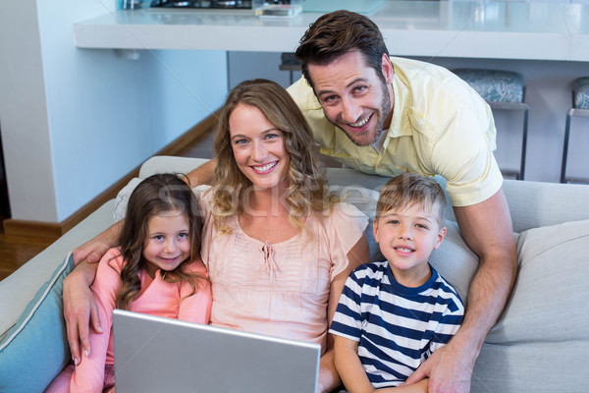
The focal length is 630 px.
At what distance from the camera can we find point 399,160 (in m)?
1.71

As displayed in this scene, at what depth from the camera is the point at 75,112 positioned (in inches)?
113

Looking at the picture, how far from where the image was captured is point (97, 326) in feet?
4.62

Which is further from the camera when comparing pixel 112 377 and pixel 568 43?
pixel 568 43

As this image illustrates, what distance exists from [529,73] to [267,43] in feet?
4.05

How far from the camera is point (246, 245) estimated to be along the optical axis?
1.53 meters

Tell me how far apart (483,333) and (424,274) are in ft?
0.58

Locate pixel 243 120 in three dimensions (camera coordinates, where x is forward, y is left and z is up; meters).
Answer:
(1.45, 0.12, 0.18)

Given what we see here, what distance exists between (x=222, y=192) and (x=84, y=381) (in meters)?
0.54

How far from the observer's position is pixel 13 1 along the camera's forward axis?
2.53 meters

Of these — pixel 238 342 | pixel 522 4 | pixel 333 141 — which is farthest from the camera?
pixel 522 4

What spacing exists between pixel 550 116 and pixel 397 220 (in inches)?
75.7

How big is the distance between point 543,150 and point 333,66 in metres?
1.93

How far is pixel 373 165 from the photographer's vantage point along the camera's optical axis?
1.75m

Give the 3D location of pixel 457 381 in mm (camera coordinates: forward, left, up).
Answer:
(1290, -336, -381)

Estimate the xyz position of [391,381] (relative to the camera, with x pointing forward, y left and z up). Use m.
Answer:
(1.36, -0.21, -0.40)

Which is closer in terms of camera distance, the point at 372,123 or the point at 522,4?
the point at 372,123

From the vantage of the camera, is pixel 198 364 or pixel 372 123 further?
pixel 372 123

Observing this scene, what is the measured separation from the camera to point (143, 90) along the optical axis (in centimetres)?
356

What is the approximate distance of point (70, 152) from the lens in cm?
287

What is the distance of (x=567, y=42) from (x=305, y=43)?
1.53 metres

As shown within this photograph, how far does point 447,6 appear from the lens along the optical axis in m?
3.26

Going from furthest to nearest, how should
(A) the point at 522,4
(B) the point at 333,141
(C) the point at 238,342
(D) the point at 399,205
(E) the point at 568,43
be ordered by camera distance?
(A) the point at 522,4 → (E) the point at 568,43 → (B) the point at 333,141 → (D) the point at 399,205 → (C) the point at 238,342
